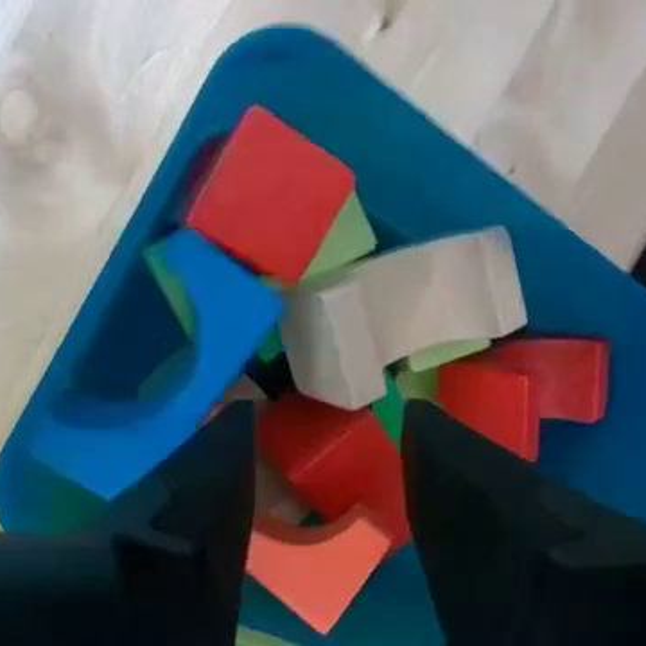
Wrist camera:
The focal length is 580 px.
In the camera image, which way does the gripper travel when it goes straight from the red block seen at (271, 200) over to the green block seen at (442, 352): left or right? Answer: right
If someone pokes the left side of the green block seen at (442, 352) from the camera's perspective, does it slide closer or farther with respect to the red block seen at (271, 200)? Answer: farther
